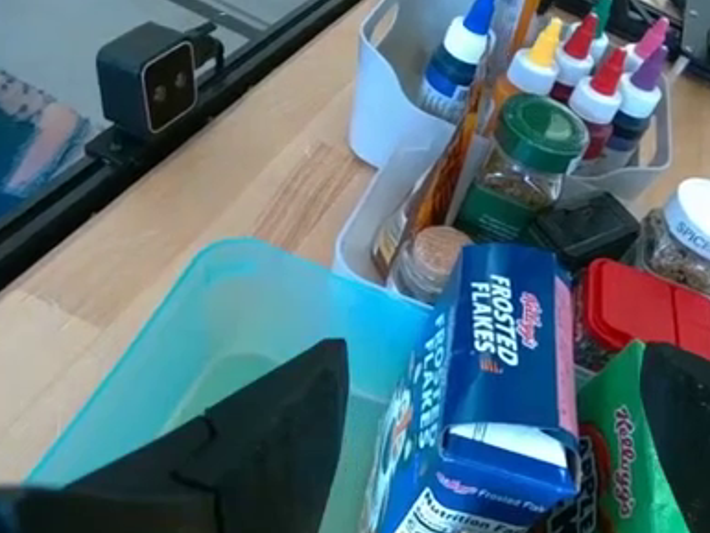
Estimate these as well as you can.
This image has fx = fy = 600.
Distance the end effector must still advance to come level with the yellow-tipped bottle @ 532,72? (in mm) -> ~253 mm.
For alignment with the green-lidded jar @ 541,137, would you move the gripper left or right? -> Right.
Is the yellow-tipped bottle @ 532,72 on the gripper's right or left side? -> Right.
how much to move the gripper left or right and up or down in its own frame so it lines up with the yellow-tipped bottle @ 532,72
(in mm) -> Right: 37 mm, up: 39 mm.
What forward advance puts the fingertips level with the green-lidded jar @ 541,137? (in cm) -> ~18.1 cm.
